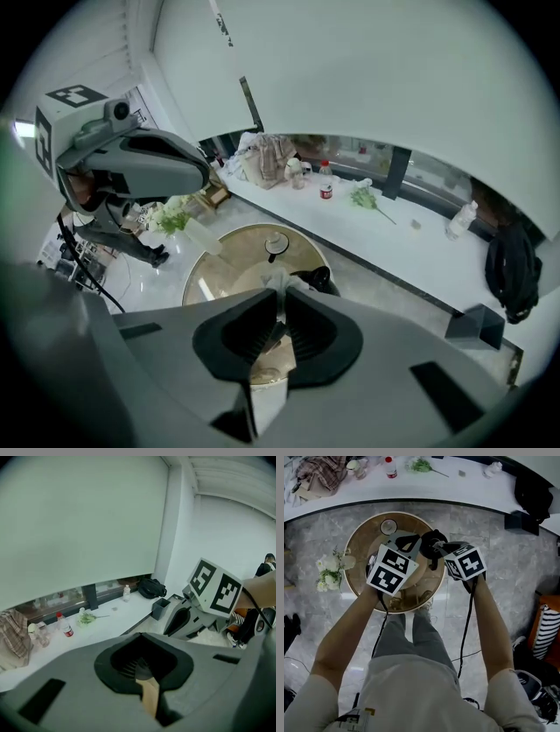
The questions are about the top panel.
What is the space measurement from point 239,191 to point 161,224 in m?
1.135

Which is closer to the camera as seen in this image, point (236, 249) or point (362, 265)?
point (236, 249)

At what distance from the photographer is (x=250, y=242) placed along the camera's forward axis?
62.1 centimetres

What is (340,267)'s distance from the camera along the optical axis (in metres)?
0.821

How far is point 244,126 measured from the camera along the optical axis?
867 millimetres

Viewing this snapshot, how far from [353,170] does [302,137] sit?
1.596 ft

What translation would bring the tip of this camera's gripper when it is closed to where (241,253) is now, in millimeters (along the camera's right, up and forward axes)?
(-187, -102, 508)

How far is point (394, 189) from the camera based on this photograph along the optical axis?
543 mm

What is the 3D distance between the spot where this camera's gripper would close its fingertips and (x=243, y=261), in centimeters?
54.9

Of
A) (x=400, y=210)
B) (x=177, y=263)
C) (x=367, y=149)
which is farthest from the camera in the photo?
(x=177, y=263)

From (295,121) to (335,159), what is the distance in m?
0.401

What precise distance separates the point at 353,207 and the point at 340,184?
0.667 ft

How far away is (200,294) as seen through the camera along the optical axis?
0.492 m

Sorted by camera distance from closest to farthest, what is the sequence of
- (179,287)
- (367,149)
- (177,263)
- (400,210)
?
(400,210) < (367,149) < (179,287) < (177,263)

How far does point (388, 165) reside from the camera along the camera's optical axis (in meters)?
0.716

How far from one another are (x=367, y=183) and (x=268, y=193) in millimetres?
632

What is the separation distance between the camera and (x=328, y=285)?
0.669 ft

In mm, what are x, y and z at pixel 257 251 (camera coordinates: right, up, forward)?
(-120, -144, 612)

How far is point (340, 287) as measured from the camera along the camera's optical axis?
746 mm

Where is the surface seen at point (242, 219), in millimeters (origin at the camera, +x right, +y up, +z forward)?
(-432, 25, 1420)

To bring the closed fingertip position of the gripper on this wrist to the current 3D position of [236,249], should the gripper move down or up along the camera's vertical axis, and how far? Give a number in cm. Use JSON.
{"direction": "down", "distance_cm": 8.2}

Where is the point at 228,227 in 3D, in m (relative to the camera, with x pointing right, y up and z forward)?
(-0.585, -0.072, 1.390)

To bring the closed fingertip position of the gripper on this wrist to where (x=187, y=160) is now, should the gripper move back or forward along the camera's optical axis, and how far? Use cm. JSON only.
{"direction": "back", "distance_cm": 2.0}

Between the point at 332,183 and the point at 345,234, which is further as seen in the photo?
the point at 332,183

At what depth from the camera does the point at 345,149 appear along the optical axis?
922mm

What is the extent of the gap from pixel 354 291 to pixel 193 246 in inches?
62.58

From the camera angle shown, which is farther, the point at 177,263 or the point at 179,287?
the point at 177,263
